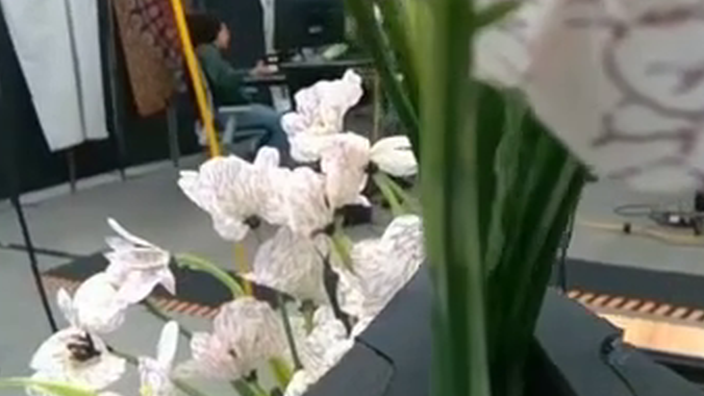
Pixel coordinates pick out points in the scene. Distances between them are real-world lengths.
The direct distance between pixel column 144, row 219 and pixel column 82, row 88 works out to 1.3 m.
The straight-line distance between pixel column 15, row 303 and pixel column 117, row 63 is 2.5 m.
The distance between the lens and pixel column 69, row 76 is 5.1 m.
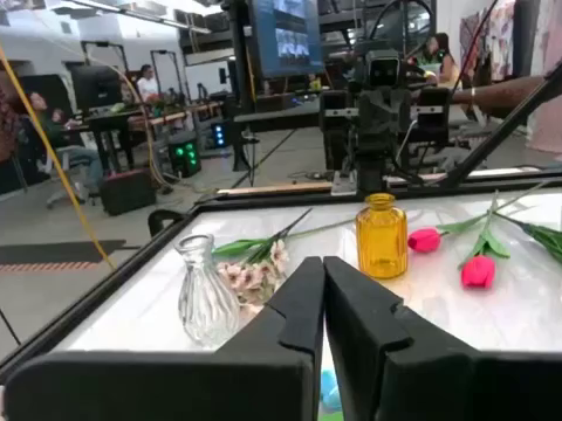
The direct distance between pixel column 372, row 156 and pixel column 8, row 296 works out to 2.8 m.
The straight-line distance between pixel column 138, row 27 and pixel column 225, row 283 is 5.8 m.
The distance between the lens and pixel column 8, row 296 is 2.6 m.
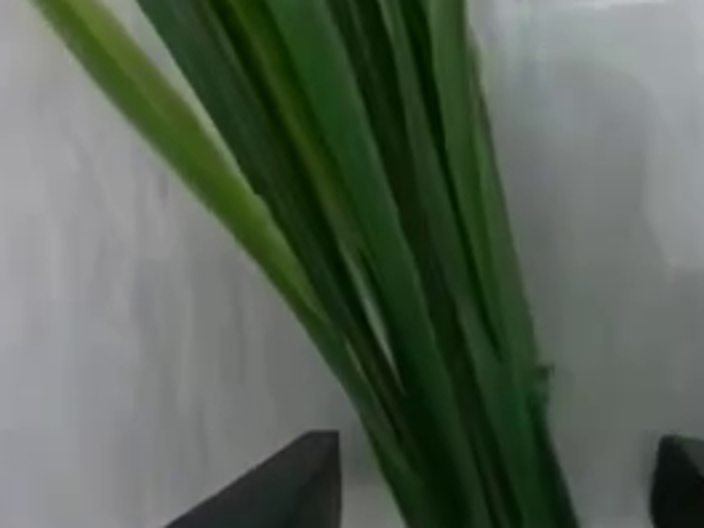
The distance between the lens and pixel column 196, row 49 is 0.1 m.
